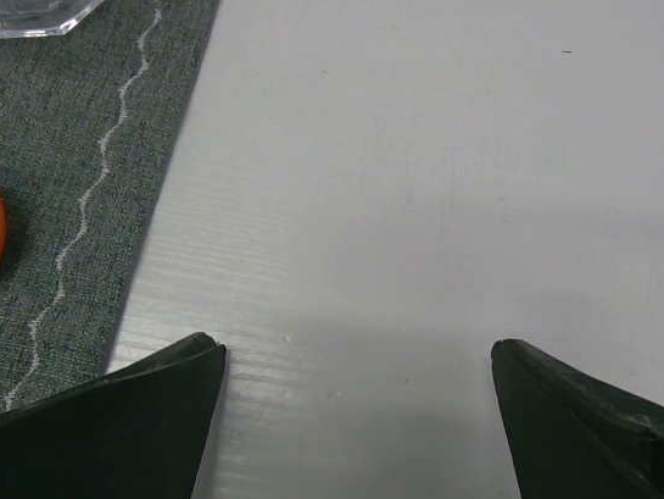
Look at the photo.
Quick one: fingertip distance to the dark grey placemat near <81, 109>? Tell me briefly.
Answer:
Looks like 0.131 m.
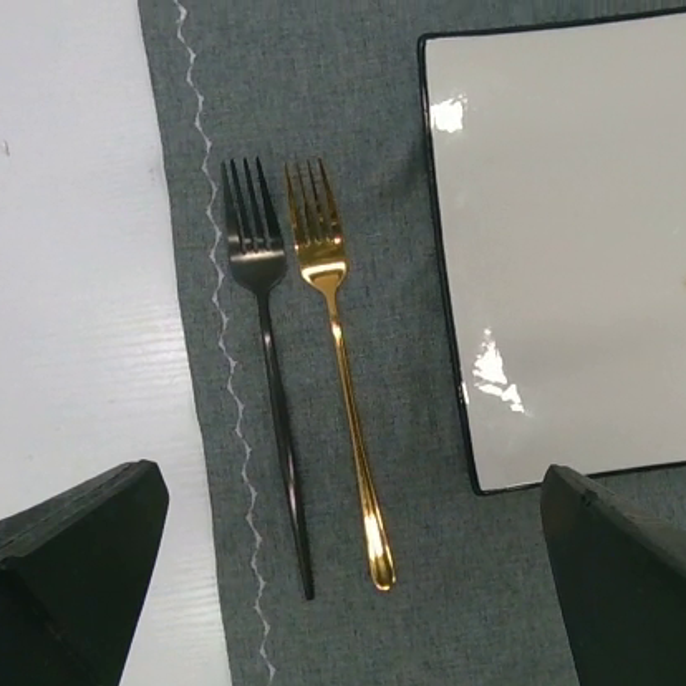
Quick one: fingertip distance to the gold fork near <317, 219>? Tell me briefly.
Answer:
Looks like 0.202 m.
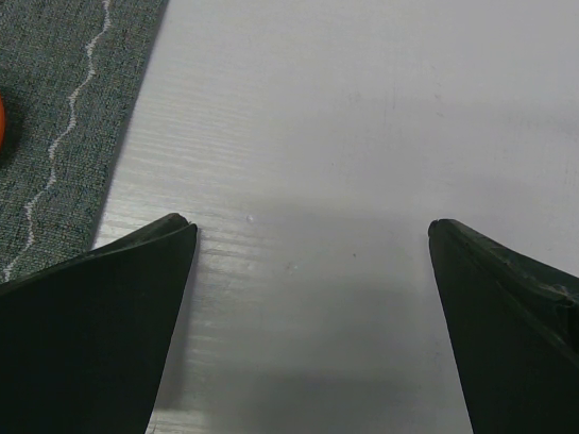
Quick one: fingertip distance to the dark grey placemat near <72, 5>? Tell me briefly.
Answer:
Looks like 0.135 m.
